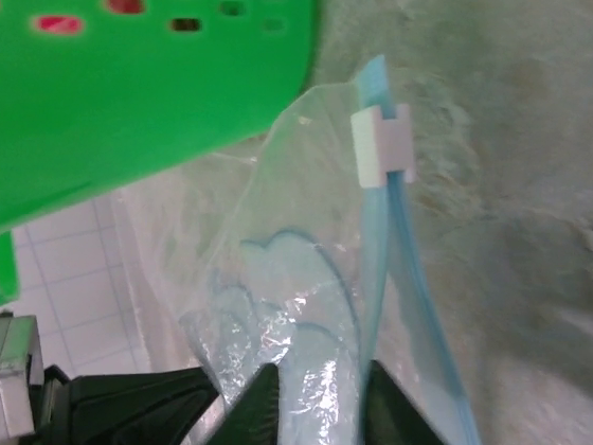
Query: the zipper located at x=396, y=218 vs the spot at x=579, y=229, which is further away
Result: The zipper located at x=396, y=218
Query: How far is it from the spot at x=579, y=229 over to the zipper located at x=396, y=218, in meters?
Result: Approximately 0.043 m
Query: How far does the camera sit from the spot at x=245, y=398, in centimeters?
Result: Approximately 7.3 cm
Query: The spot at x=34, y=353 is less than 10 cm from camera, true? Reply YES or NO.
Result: NO
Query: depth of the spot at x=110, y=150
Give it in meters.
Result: Approximately 0.092 m
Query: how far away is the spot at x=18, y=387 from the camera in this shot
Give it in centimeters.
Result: Approximately 18.0 cm
